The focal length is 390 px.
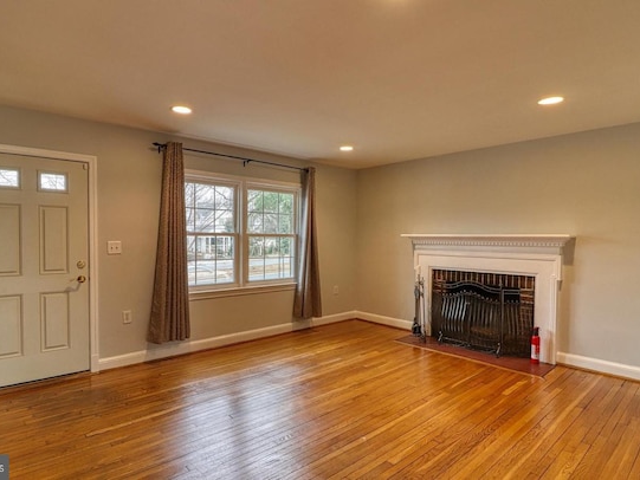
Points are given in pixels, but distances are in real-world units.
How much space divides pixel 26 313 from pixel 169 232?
1.37 m

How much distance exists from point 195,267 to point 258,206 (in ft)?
3.68

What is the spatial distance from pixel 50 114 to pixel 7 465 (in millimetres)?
2691

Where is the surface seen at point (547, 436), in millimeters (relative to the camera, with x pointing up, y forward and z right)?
(-1279, 2548, 1473)

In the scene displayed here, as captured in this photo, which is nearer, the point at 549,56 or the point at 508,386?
the point at 549,56

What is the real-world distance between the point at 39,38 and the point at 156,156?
1.90 metres

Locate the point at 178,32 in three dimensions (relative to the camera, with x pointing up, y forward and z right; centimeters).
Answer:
(108, 199, -74)

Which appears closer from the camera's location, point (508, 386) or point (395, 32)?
point (395, 32)

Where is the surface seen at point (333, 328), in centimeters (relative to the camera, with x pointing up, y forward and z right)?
(-124, 544, 18)

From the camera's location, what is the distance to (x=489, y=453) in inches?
92.2

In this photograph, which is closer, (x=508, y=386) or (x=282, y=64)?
(x=282, y=64)

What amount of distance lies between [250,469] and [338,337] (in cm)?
288

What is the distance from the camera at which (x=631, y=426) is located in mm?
2712

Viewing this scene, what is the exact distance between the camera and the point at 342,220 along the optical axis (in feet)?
19.1

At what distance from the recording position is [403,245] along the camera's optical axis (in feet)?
17.7

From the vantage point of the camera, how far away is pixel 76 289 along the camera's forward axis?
11.4 ft

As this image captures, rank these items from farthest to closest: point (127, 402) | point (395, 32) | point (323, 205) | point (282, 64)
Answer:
1. point (323, 205)
2. point (127, 402)
3. point (282, 64)
4. point (395, 32)

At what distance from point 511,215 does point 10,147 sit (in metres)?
4.86

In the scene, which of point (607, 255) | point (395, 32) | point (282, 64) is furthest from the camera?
point (607, 255)

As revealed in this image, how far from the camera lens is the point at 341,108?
3.15m

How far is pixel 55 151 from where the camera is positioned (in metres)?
3.31

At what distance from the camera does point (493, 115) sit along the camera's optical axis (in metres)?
3.33

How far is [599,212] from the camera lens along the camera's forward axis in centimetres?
376
